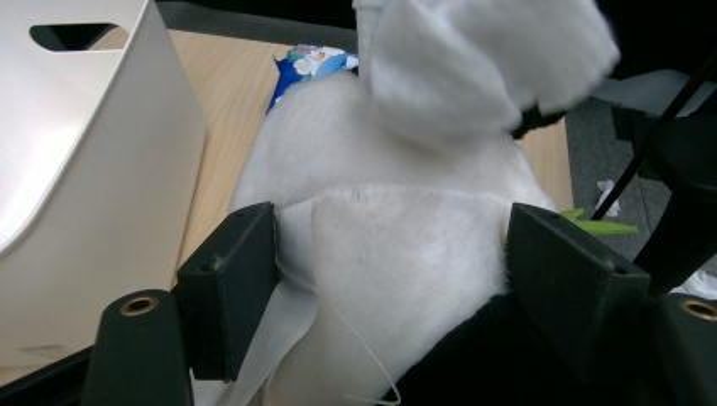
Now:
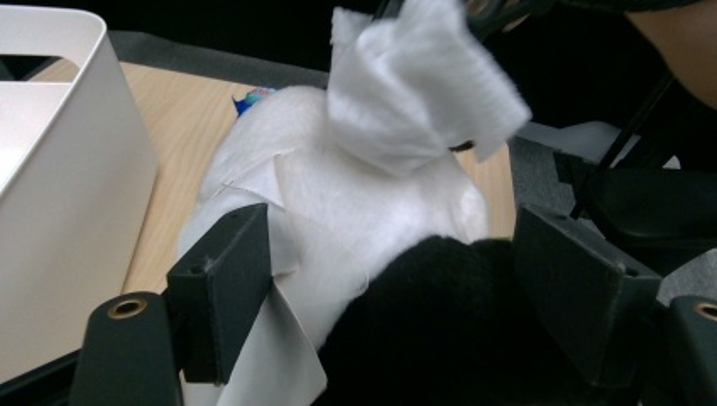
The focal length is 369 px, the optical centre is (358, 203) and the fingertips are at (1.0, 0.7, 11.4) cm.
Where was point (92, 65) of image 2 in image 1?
[139, 33]
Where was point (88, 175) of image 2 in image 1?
[145, 137]
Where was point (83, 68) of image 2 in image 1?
[131, 36]
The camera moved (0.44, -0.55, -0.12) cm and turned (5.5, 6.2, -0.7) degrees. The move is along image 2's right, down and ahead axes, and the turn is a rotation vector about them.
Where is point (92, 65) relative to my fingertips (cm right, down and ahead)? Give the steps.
In image 1: (139, 33)
Lens distortion: small
Corrected for the turn = (139, 33) rotated by (-5.5, -6.2, 0.7) degrees = (94, 61)
Disparity in y = 61 - 65 = -4 px, too small to triangulate
Depth by eye ≈ 24.1 cm
Right of the camera ≈ -17.7 cm
Down from the camera ≈ -9.2 cm
Offset = (right, down, depth) - fingertips = (-17.7, -9.2, 24.1) - (1.0, 0.7, 11.4) = (-18.7, -9.9, 12.7) cm
If I closed now, would that point be between the fingertips? no
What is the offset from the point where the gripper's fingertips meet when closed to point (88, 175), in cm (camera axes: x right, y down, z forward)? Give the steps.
In image 1: (145, 137)
Lens distortion: small
Corrected for the turn = (145, 137) rotated by (-5.5, -6.2, 0.7) degrees = (92, 167)
Disparity in y = 167 - 175 = -8 px, too small to triangulate
Depth by eye ≈ 23.5 cm
Right of the camera ≈ -17.4 cm
Down from the camera ≈ -1.8 cm
Offset = (right, down, depth) - fingertips = (-17.4, -1.8, 23.5) - (1.0, 0.7, 11.4) = (-18.4, -2.5, 12.1) cm
If I closed now, would that point be between the fingertips? no
